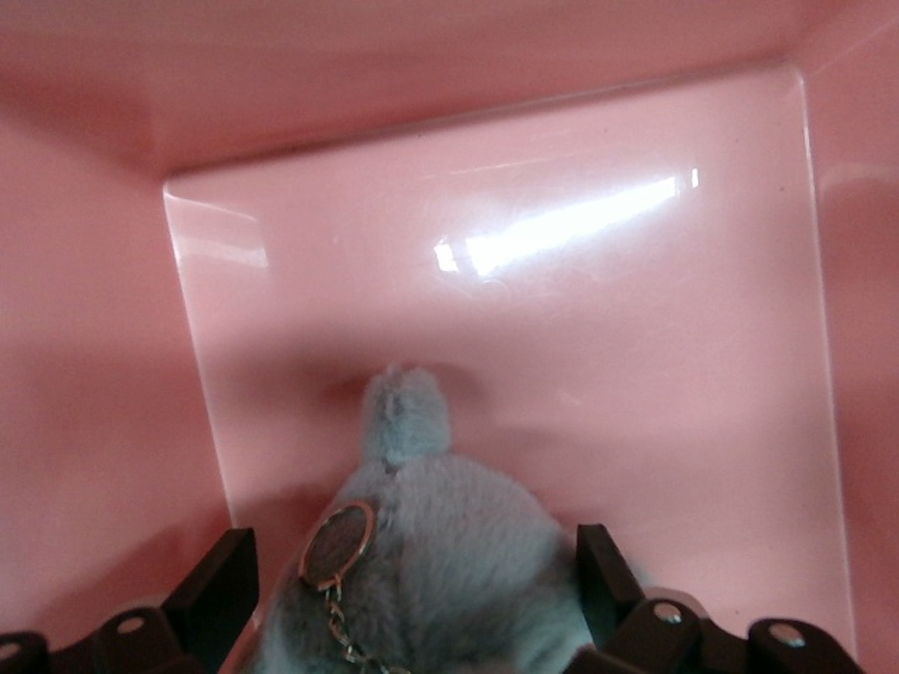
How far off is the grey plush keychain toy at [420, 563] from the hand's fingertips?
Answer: 2.5 cm
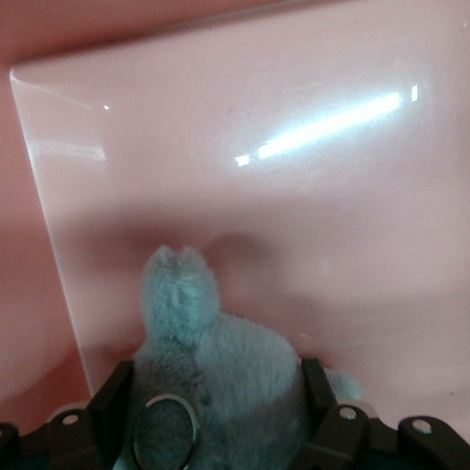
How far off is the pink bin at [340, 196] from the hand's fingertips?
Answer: 9.4 cm
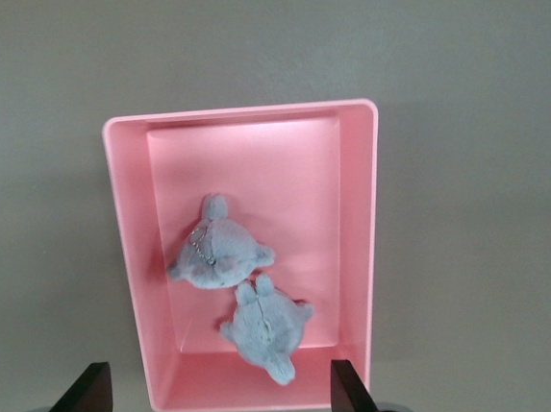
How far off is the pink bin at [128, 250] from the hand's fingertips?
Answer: 23.4 cm
